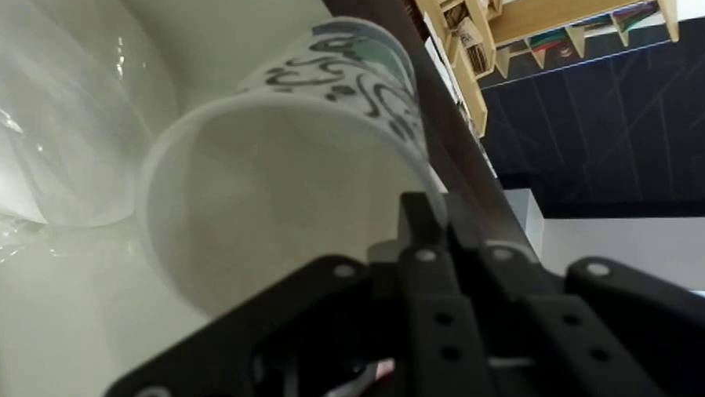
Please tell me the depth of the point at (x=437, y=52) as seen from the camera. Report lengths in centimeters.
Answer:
72.6 centimeters.
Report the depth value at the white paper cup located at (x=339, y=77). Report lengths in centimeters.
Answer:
16.3 centimeters.
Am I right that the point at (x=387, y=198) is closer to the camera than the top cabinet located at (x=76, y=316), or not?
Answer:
Yes.
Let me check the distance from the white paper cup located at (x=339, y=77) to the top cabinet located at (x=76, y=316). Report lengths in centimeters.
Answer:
25.9 centimeters.
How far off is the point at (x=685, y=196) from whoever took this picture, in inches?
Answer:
121.3 inches.
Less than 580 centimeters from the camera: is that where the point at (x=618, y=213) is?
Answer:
Yes.
